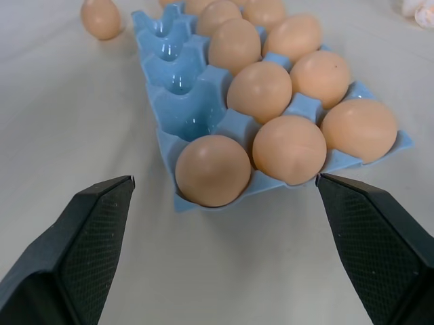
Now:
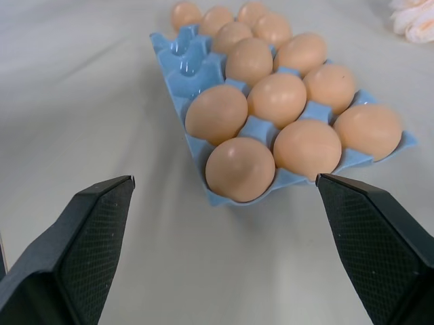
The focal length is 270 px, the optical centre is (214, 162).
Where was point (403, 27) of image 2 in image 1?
[413, 9]
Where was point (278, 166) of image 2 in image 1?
[255, 168]
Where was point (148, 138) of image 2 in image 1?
[124, 128]
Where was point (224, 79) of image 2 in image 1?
[206, 65]
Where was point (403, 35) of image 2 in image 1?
[412, 18]
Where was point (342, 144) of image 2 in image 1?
[328, 145]
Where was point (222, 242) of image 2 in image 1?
[193, 247]
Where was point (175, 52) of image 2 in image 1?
[160, 33]
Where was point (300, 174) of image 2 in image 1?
[278, 178]
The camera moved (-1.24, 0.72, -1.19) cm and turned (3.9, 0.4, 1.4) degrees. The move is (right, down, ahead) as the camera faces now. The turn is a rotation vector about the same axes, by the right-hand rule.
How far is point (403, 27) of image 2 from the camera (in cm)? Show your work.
Same point in image 1: (413, 9)
Lens distortion: small
Without the rotation = (413, 9) rotated by (-3.9, -0.4, -1.4) degrees = (400, 29)
Shift in x = 400 − 403 = -3 px, too small to triangulate
Estimated depth ≈ 22.5 cm
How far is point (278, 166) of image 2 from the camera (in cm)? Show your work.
Same point in image 1: (255, 168)
Lens distortion: small
Without the rotation = (255, 168) rotated by (-3.9, -0.4, -1.4) degrees = (254, 185)
Shift in x = 254 − 278 = -24 px
Pixels from centre = 254 − 214 = 40 px
Depth = (focal length × move right − pixels from centre × move ahead) / shift = (270 × (-1.24) − 40 × (-1.19)) / (-24) = (-334.8 − (-47.6)) / (-24) = -287.2 / (-24) = 12.0 cm
